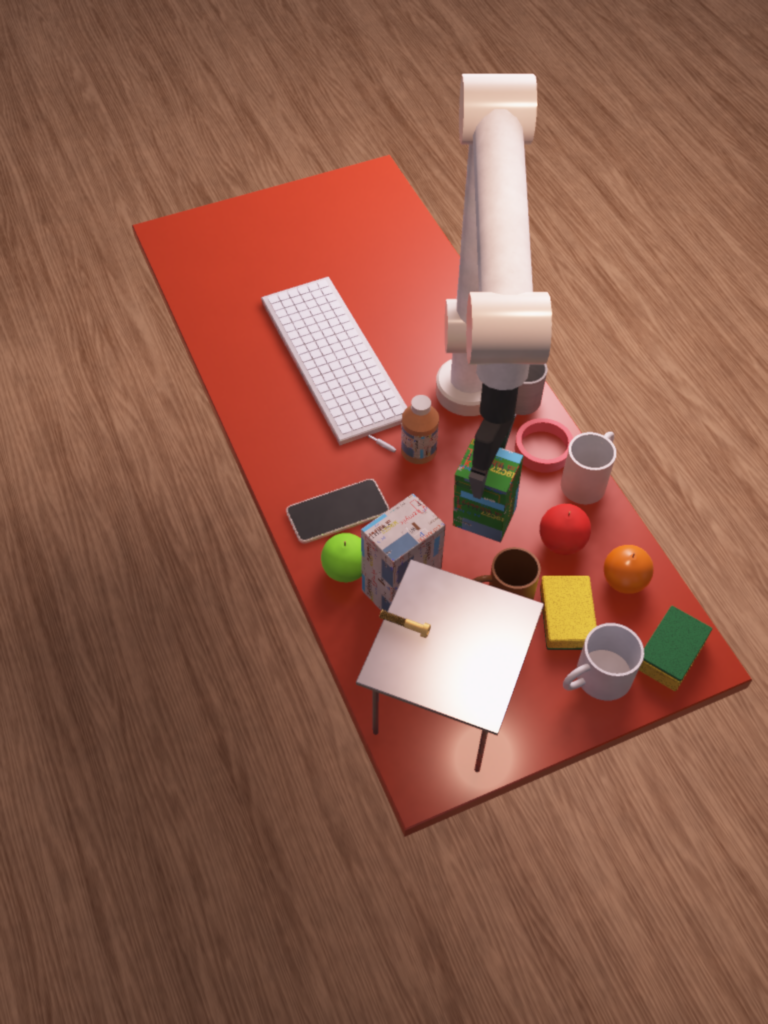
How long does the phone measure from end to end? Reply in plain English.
Based on the photo, the length of the phone is estimated at 0.15 metres.
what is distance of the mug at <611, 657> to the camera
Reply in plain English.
Relative to the camera, the mug at <611, 657> sits at a depth of 1.53 metres.
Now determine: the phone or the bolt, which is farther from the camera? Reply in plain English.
For the phone versus the bolt, the deeper object is the phone.
